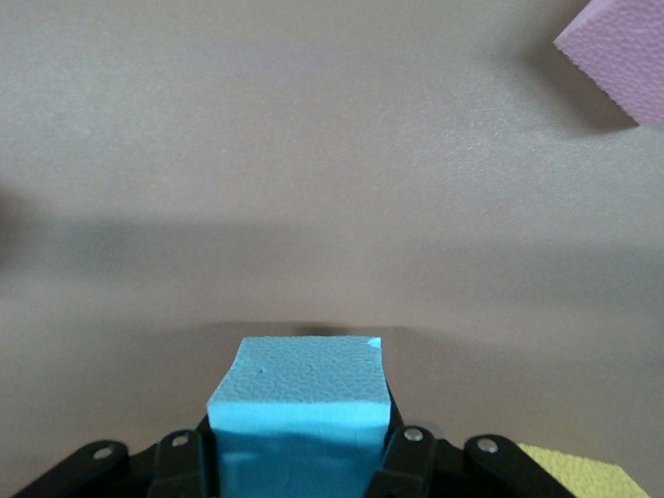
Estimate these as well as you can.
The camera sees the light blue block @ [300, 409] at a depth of 0.12 m.
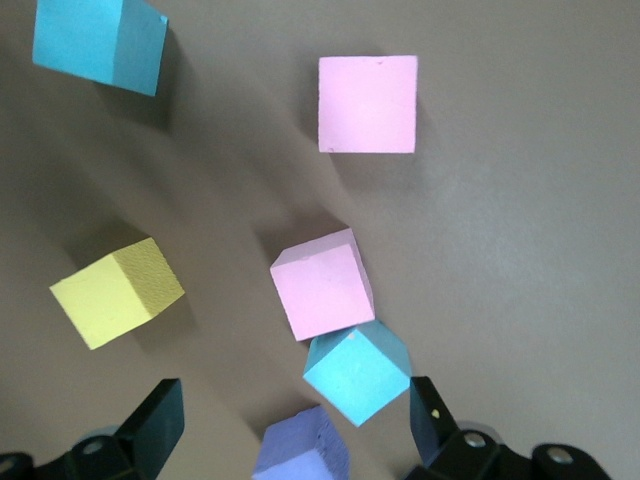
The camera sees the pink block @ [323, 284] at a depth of 0.27 m.
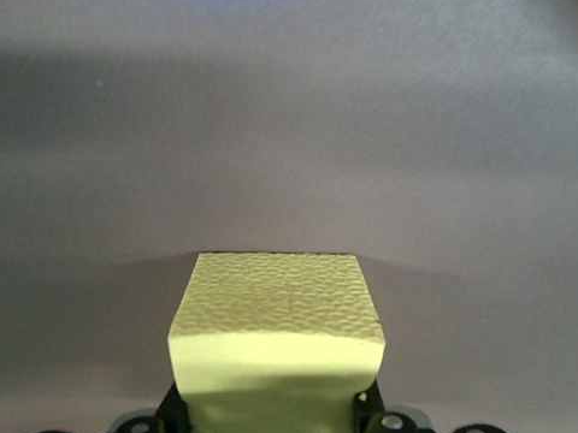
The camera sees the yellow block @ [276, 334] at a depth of 0.11 m.
